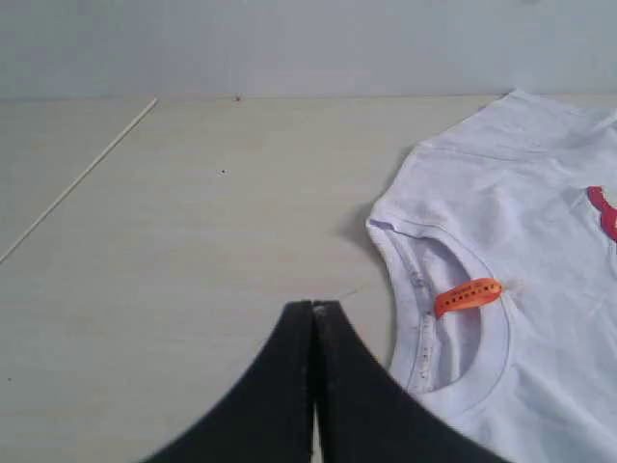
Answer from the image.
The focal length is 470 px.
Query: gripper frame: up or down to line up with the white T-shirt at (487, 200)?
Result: down
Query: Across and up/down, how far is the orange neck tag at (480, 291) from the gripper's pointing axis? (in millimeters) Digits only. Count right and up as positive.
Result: +121, -100
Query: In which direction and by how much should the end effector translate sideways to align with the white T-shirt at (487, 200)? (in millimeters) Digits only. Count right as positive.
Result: +167
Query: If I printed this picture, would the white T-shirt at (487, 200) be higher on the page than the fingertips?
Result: yes
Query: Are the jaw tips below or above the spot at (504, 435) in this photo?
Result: above
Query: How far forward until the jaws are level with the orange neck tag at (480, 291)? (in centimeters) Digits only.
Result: 19.4
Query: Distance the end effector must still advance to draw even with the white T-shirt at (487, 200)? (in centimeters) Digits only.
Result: 31.9
